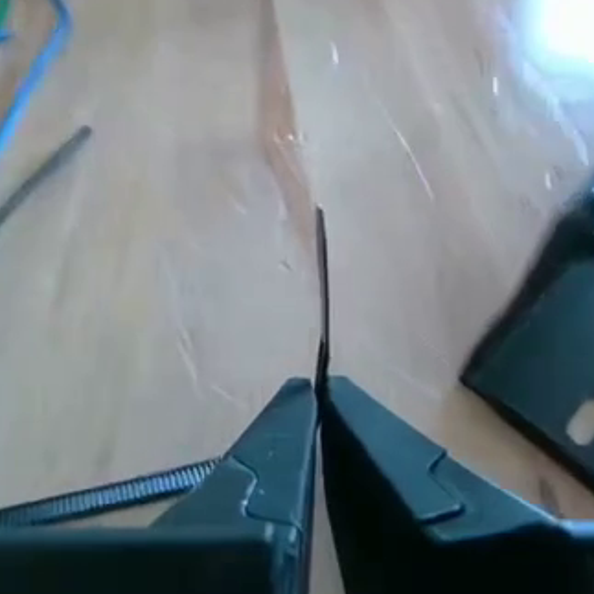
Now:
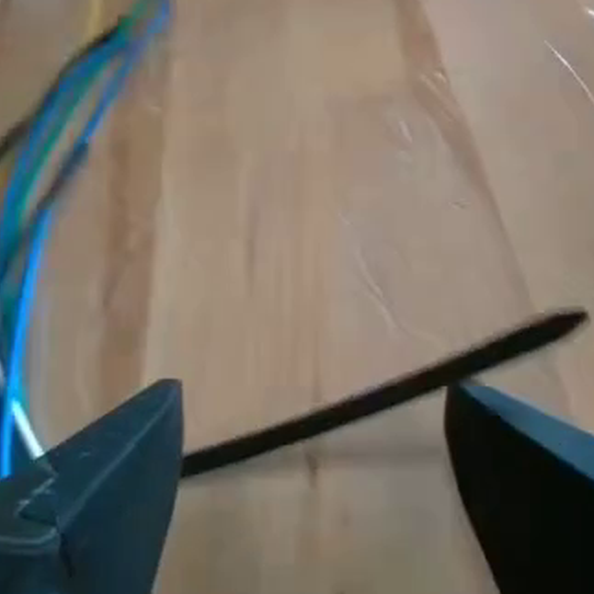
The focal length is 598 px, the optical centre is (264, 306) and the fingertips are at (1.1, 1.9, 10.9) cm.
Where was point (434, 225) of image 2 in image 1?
[259, 283]
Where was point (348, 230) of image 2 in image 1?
[169, 276]
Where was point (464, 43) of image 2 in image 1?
[318, 111]
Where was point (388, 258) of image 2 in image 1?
[206, 311]
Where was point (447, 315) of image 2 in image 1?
[255, 378]
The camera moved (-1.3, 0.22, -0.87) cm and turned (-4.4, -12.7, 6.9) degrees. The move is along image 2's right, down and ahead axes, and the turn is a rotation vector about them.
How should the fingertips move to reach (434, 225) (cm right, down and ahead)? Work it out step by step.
Same point in image 1: (259, 283)
Lens distortion: small
Without the rotation = (259, 283) rotated by (4.4, 12.7, -6.9) degrees = (388, 228)
Parallax in x = 388 − 434 = -46 px
Pixels from centre = 388 − 264 = 124 px
Depth = (focal length × move right − pixels from centre × move ahead) / parallax = (598 × (-1.3) − 124 × (-0.87)) / (-46) = (-777.4 − (-107.88)) / (-46) = -669.52 / (-46) = 14.6 cm
Right of the camera = (x − centre x) × depth / focal length = (434 − 264) × 14.6 / 598 = 4.2 cm
Down from the camera = (y − centre y) × depth / focal length = (225 − 306) × 14.6 / 598 = -2.0 cm
From the fingertips = (right, down, depth) − fingertips = (4.2, -2.0, 14.6) − (1.1, 1.9, 10.9) = (3.1, -3.9, 3.7) cm
Between the fingers? no
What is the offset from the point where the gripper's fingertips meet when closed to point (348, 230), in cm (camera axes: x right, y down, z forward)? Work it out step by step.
Same point in image 1: (169, 276)
Lens distortion: small
Without the rotation = (169, 276) rotated by (4.4, 12.7, -6.9) degrees = (296, 234)
Parallax in x = 296 − 348 = -52 px
Pixels from centre = 296 − 264 = 32 px
Depth = (focal length × move right − pixels from centre × move ahead) / parallax = (598 × (-1.3) − 32 × (-0.87)) / (-52) = (-777.4 − (-27.84)) / (-52) = -749.56 / (-52) = 14.4 cm
Right of the camera = (x − centre x) × depth / focal length = (348 − 264) × 14.4 / 598 = 2.0 cm
Down from the camera = (y − centre y) × depth / focal length = (230 − 306) × 14.4 / 598 = -1.8 cm
From the fingertips = (right, down, depth) − fingertips = (2.0, -1.8, 14.4) − (1.1, 1.9, 10.9) = (0.9, -3.7, 3.5) cm
Between the fingers? no
